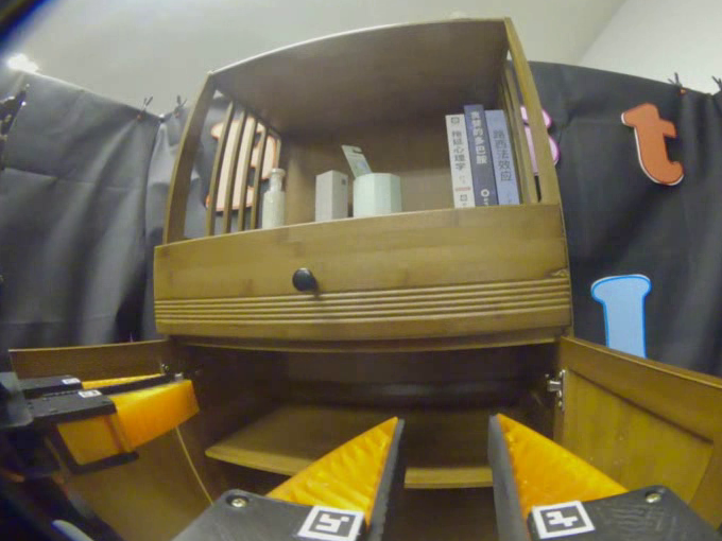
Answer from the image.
> how far away is the spot at (308, 117) from the camera in this shot
Report lengths in millimetres.
679
> Tell me how far into the scene the spot at (634, 118) sits, measured from the camera. Report lengths in millimetres.
623
> Judging from the image, how far is the spot at (315, 280) from the spot at (308, 117)? Report lengths in millimetres.
514
> I'd like to know which is nearer the camera: the spot at (271, 321) or the spot at (235, 152).
spot at (271, 321)
